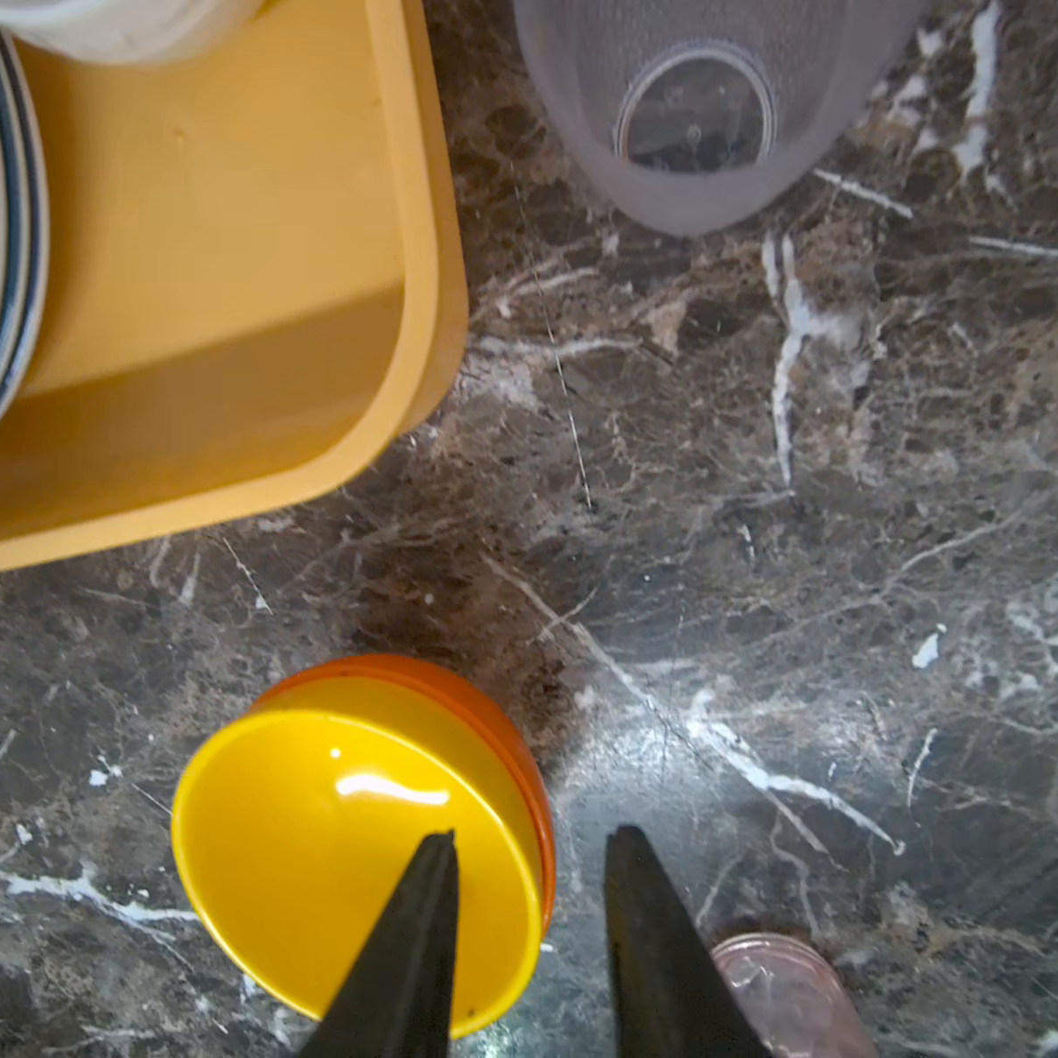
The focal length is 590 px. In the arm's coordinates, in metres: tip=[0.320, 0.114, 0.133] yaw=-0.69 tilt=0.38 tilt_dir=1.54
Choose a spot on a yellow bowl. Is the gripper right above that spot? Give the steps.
Yellow bowl: at (313, 795)
Where the gripper would land: (609, 615)
Gap right in the image ≈ -0.095 m
Gap up in the image ≈ -0.054 m
Image right, in the arm's axes = (cos(yaw), sin(yaw)) = (cos(-0.69), sin(-0.69)) = (0.771, -0.637)
Image up, in the arm's axes = (-sin(yaw), cos(yaw)) = (0.637, 0.771)
Move = gap right × image right + gap up × image up = -0.095 × (0.771, -0.637) + (-0.054) × (0.637, 0.771) = (-0.108, 0.019) m
Goal = tip + move = (0.320, 0.114) + (-0.108, 0.019) = (0.212, 0.133) m
Distance to move = √((-0.108)² + 0.019²) = 0.110 m
Lined up (within 0.02 m)? 0.110 ≥ 0.02, so no
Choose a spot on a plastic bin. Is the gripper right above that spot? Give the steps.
Plastic bin: at (254, 336)
Where the gripper would land: (609, 615)
Gap right in the image ≈ -0.131 m
Gap up in the image ≈ 0.093 m
Image right, in the arm's axes = (cos(yaw), sin(yaw)) = (cos(-0.69), sin(-0.69)) = (0.771, -0.637)
Image up, in the arm's axes = (-sin(yaw), cos(yaw)) = (0.637, 0.771)
Move = gap right × image right + gap up × image up = -0.131 × (0.771, -0.637) + 0.093 × (0.637, 0.771) = (-0.042, 0.155) m
Goal = tip + move = (0.320, 0.114) + (-0.042, 0.155) = (0.278, 0.269) m
Distance to move = √((-0.042)² + 0.155²) = 0.161 m
Lined up (within 0.02 m)? 0.161 ≥ 0.02, so no
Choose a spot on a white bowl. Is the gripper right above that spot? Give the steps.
White bowl: at (137, 34)
Where the gripper would land: (609, 615)
Gap right in the image ≈ -0.115 m
Gap up in the image ≈ 0.155 m
Image right, in the arm's axes = (cos(yaw), sin(yaw)) = (cos(-0.69), sin(-0.69)) = (0.771, -0.637)
Image up, in the arm's axes = (-sin(yaw), cos(yaw)) = (0.637, 0.771)
Move = gap right × image right + gap up × image up = -0.115 × (0.771, -0.637) + 0.155 × (0.637, 0.771) = (0.010, 0.193) m
Goal = tip + move = (0.320, 0.114) + (0.010, 0.193) = (0.330, 0.307) m
Distance to move = √(0.010² + 0.193²) = 0.193 m
Lined up (within 0.02 m)? 0.193 ≥ 0.02, so no
